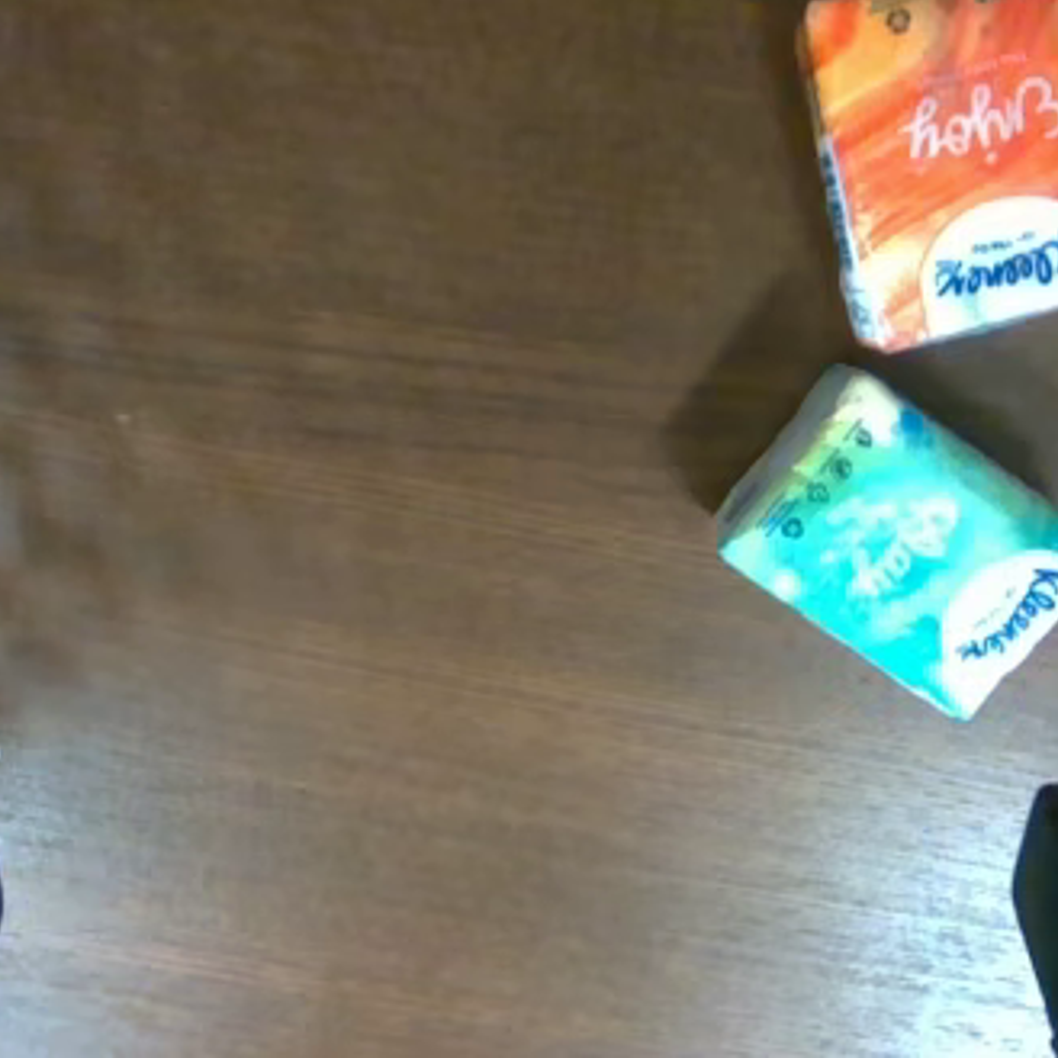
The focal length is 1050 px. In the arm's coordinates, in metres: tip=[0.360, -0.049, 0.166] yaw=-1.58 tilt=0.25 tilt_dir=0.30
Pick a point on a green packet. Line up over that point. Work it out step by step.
Green packet: pixel (879, 525)
Spot straight below the gripper: (566, 464)
Gap right in the picture ≈ 0.071 m
Gap up in the picture ≈ -0.006 m
Picture right, in the arm's axes = (cos(yaw), sin(yaw)) = (cos(-1.58), sin(-1.58)) = (-0.009, -1.000)
Picture up, in the arm's axes = (-sin(yaw), cos(yaw)) = (1.000, -0.009)
Move = gap right × picture right + gap up × picture up = 0.071 × (-0.009, -1.000) + (-0.006) × (1.000, -0.009) = (-0.007, -0.071) m
Target = tip + move = (0.360, -0.049) + (-0.007, -0.071) = (0.353, -0.120) m
Length of the move = √((-0.007)² + (-0.071)²) = 0.071 m
Lined up to begin with (within 0.02 m)? 0.071 ≥ 0.02, so no
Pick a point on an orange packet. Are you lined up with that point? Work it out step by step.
Orange packet: pixel (943, 49)
Spot straight below the gripper: (566, 464)
Gap right in the picture ≈ 0.075 m
Gap up in the picture ≈ 0.094 m
Picture right, in the arm's axes = (cos(yaw), sin(yaw)) = (cos(-1.58), sin(-1.58)) = (-0.009, -1.000)
Picture up, in the arm's axes = (-sin(yaw), cos(yaw)) = (1.000, -0.009)
Move = gap right × picture right + gap up × picture up = 0.075 × (-0.009, -1.000) + 0.094 × (1.000, -0.009) = (0.093, -0.076) m
Target = tip + move = (0.360, -0.049) + (0.093, -0.076) = (0.453, -0.125) m
Length of the move = √(0.093² + (-0.076)²) = 0.120 m
Lined up (within 0.02 m)? 0.120 ≥ 0.02, so no
